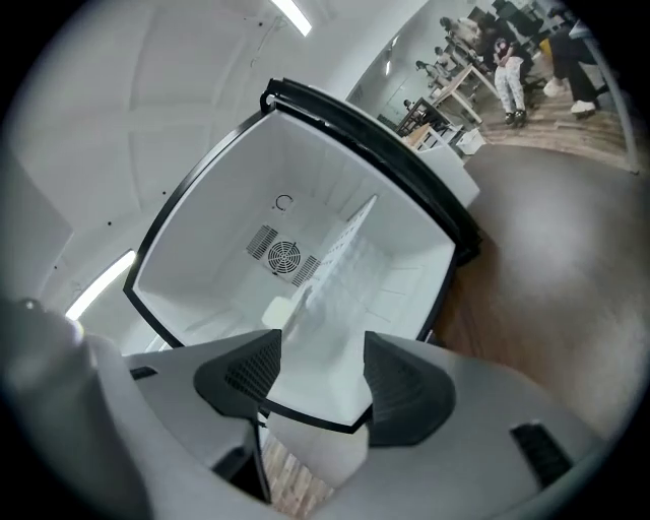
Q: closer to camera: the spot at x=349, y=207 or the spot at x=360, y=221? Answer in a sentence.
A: In the depth comparison of the spot at x=349, y=207 and the spot at x=360, y=221, the closer one is the spot at x=360, y=221.
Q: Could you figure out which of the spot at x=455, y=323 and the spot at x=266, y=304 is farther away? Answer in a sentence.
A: As for the spot at x=455, y=323 and the spot at x=266, y=304, the farther away is the spot at x=266, y=304.
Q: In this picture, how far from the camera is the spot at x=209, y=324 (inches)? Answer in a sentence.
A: Measured from the camera, the spot at x=209, y=324 is 8.7 in away.
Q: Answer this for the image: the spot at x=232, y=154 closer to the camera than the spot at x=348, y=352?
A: Yes
